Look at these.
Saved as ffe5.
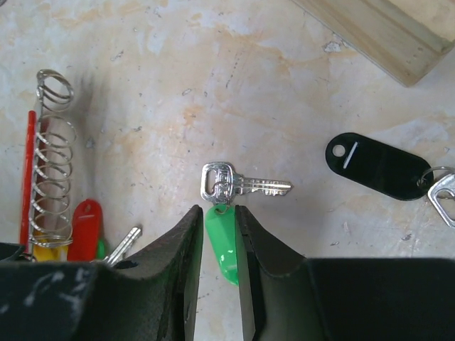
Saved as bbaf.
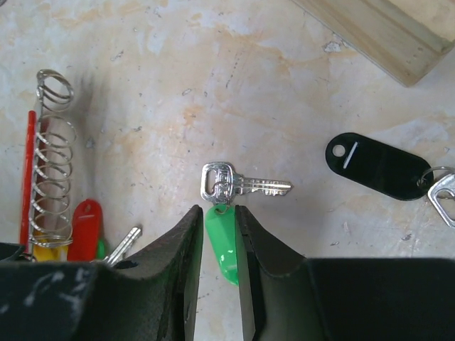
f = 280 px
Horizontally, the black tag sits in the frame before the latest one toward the right.
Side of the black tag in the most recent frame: right.
